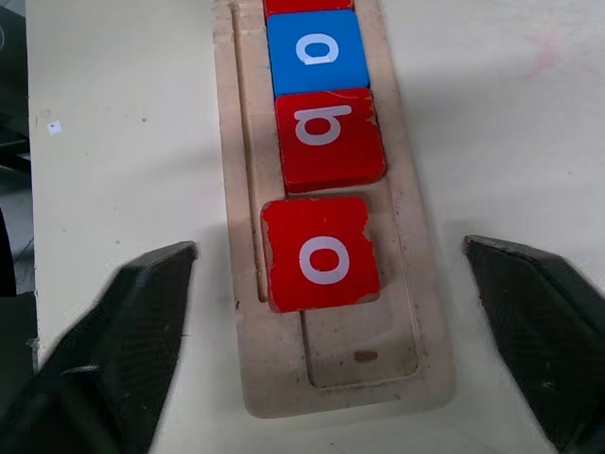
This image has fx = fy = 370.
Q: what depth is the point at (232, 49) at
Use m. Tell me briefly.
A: Roughly 0.143 m.
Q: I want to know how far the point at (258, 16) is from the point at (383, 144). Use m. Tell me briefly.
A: 0.072 m or so.
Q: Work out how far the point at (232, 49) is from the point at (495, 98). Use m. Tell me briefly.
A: roughly 0.104 m
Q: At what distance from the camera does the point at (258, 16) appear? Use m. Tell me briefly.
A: 0.145 m from the camera.
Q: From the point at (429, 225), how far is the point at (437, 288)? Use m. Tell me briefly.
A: roughly 0.021 m
